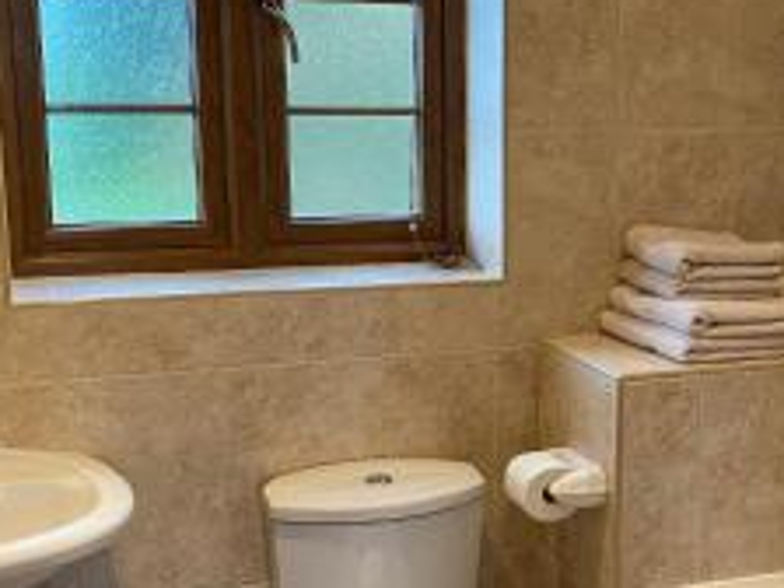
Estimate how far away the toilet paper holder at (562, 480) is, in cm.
224.4
